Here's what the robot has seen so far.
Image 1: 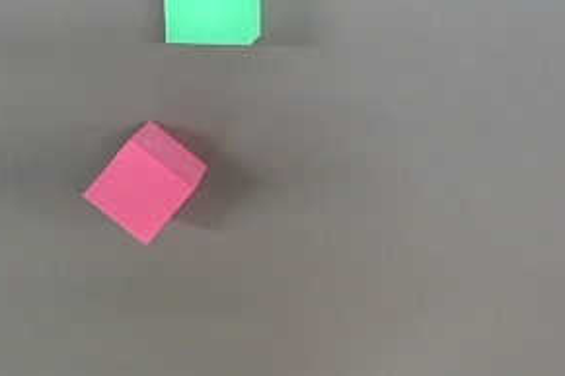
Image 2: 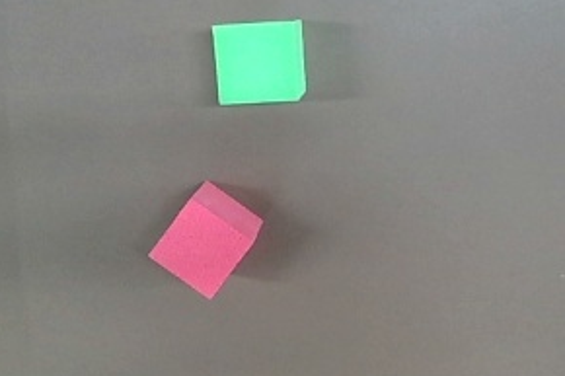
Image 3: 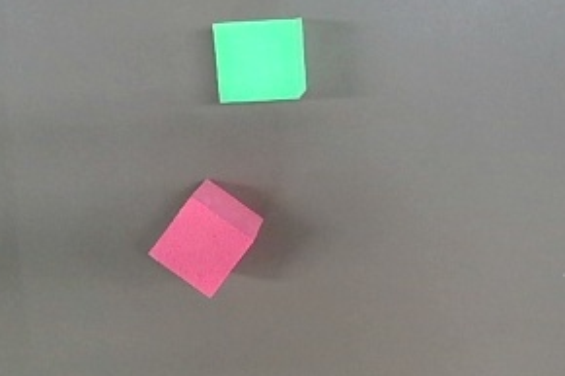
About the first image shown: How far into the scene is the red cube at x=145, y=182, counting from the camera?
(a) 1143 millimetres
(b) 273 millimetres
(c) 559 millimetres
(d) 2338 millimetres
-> c
